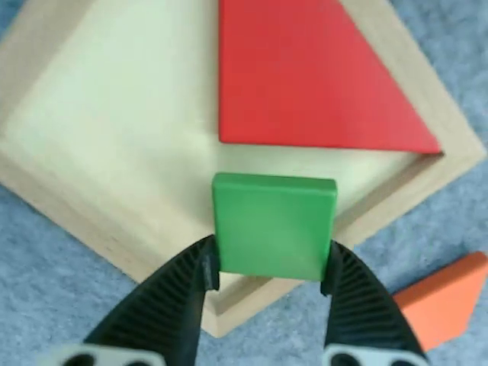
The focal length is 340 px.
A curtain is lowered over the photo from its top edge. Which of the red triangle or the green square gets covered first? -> the red triangle
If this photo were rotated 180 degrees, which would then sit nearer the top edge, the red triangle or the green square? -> the green square
